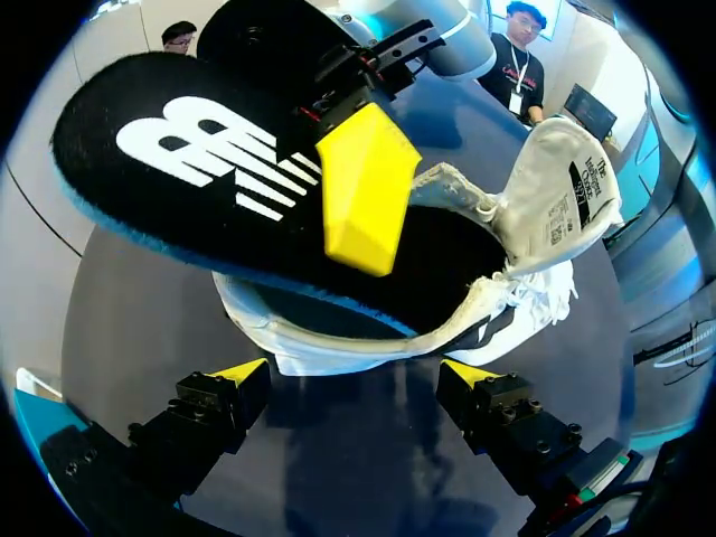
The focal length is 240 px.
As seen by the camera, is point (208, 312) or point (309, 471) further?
point (208, 312)

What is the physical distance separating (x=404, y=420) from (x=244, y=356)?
5.44 inches

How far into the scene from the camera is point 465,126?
1.141 ft

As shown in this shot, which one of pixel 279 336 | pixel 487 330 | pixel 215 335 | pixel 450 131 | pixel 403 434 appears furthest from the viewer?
pixel 450 131

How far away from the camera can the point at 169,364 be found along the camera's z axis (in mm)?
161

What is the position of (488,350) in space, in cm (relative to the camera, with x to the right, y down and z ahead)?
(9.6, 5.6, 14.6)

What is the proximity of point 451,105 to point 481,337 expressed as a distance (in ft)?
1.647

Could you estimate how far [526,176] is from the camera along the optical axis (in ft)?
0.315

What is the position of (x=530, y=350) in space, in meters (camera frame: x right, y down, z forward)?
(0.171, 0.076, 0.176)

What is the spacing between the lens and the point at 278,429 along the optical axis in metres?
0.148

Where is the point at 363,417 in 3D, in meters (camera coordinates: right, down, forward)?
(0.005, 0.109, 0.155)

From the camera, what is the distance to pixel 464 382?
3.28 inches

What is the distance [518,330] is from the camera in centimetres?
13.9

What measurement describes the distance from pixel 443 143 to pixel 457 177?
269 millimetres

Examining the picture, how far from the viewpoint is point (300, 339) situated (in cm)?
10.2

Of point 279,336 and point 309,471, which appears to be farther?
point 309,471

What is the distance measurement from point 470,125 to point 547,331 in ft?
1.269

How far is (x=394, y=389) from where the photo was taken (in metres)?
0.166

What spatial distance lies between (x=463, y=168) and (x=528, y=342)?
0.242 meters

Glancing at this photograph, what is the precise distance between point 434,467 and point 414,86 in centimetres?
68.9

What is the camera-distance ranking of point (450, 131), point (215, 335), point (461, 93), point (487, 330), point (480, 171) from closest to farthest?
point (487, 330), point (215, 335), point (480, 171), point (450, 131), point (461, 93)

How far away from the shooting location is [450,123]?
1.141ft

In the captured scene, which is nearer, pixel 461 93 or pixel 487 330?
pixel 487 330
